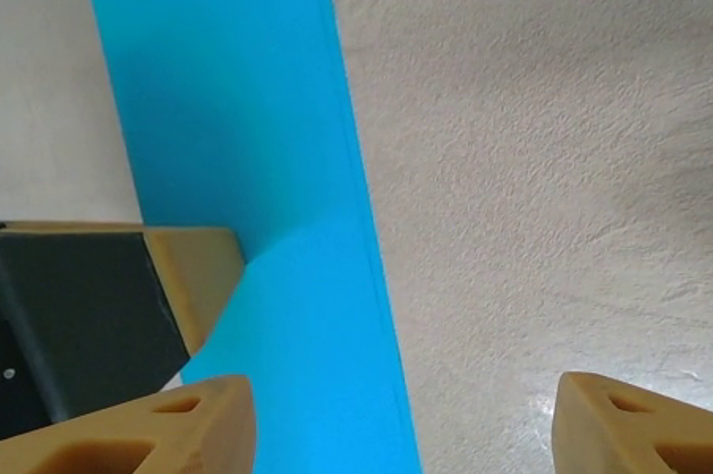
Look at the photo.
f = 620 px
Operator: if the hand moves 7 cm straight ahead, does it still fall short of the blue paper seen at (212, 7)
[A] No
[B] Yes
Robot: [B]
